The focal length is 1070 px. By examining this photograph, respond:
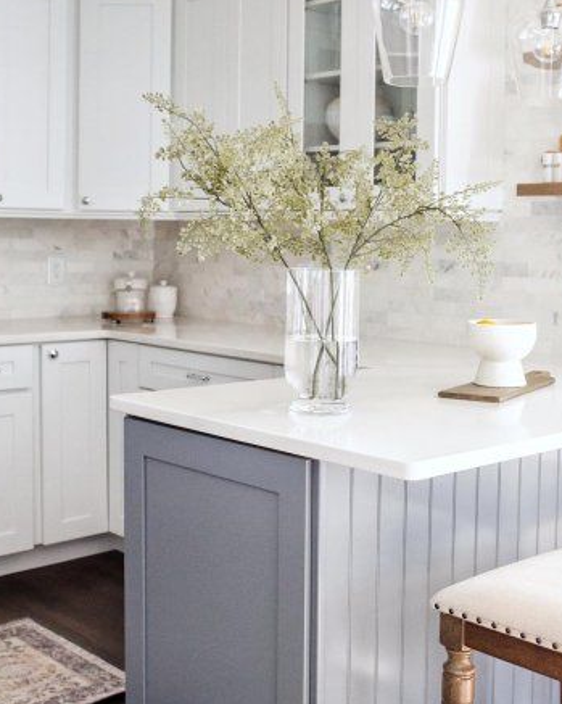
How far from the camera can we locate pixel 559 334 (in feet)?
10.8

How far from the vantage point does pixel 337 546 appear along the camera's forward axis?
1.96 meters

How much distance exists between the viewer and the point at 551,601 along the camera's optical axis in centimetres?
174

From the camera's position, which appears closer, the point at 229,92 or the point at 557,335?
the point at 557,335

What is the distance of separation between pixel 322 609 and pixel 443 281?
1871 mm

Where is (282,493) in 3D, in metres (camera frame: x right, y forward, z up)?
(0.00, 1.97, -0.26)

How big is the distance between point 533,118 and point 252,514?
1.85 metres

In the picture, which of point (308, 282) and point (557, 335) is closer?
point (308, 282)

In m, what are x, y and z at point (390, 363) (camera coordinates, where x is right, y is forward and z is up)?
(0.32, 3.09, -0.03)

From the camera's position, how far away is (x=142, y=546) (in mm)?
2335

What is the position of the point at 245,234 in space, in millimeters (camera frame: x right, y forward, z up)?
(-67, 2026, 224)

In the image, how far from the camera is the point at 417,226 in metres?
2.13

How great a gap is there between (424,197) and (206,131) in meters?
0.45

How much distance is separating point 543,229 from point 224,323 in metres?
1.62

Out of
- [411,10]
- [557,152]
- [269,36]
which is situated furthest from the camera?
[269,36]

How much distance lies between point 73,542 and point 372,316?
1.46 m

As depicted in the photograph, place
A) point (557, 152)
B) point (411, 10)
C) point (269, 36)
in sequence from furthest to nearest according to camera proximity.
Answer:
point (269, 36) → point (557, 152) → point (411, 10)

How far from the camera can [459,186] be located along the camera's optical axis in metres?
3.27

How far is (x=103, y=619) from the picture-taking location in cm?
352

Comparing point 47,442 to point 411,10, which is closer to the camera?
point 411,10

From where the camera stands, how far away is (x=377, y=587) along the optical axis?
205 cm

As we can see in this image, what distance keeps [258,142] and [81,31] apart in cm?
252

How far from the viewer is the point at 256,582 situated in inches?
81.0
